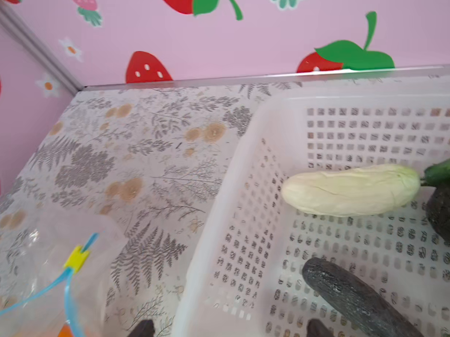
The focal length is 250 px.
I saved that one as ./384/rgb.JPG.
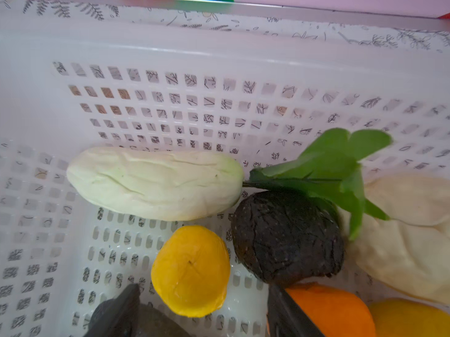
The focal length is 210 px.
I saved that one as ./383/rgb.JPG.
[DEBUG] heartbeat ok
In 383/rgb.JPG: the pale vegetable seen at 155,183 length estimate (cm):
12.4
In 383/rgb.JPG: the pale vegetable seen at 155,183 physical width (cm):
4.7
